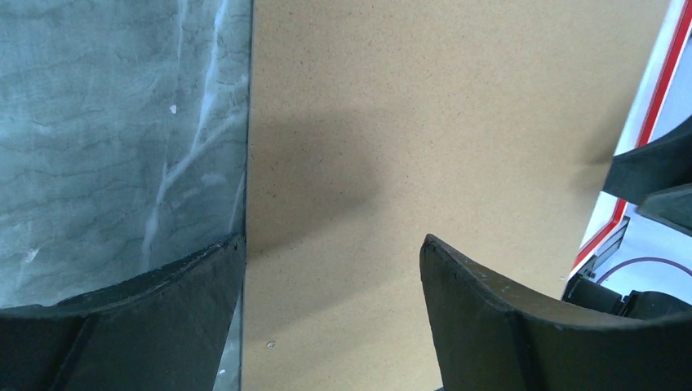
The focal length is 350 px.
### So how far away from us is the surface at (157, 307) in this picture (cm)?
8.0

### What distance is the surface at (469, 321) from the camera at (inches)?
3.5

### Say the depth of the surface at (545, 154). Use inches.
9.6

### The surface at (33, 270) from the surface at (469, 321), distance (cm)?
13.1

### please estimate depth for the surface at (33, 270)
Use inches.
4.3

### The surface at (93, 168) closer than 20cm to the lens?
yes

